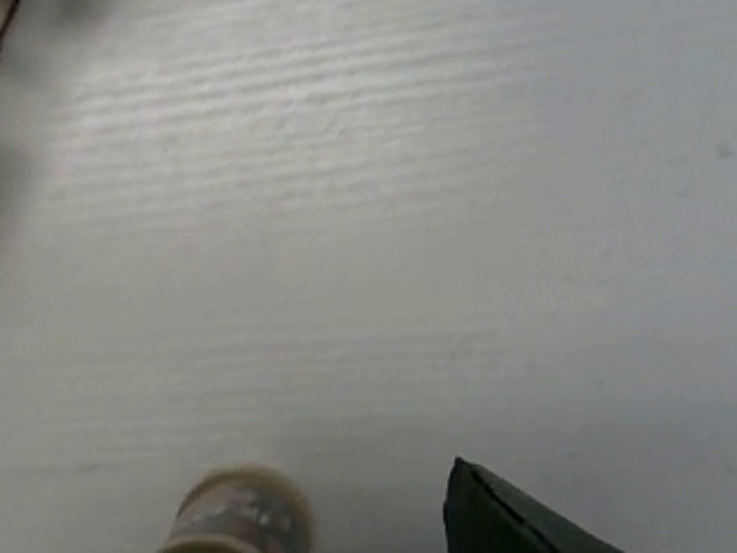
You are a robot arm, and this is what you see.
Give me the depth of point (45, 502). I'd say 26.3 centimetres.
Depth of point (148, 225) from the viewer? I'd estimate 26.2 centimetres.
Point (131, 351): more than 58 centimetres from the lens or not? no
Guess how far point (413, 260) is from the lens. Looks like 26.4 centimetres.
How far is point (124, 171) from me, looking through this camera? 26.1 centimetres from the camera.
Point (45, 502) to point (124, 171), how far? Roughly 10.3 centimetres.
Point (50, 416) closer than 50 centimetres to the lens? yes
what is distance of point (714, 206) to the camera It's 26.6 centimetres away.
